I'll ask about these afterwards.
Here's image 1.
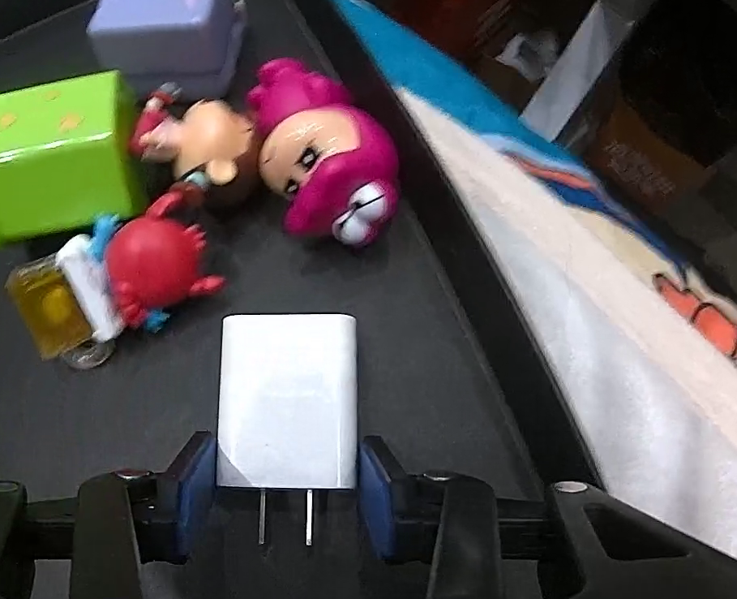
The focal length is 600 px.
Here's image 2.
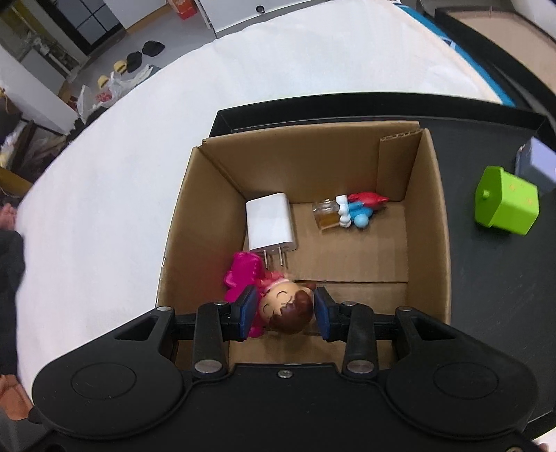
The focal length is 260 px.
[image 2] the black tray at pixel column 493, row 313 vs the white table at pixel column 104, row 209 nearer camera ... the black tray
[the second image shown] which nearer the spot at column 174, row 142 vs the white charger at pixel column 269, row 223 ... the white charger at pixel column 269, row 223
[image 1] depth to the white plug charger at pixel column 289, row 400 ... 134mm
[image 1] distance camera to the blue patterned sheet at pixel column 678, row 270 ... 185mm
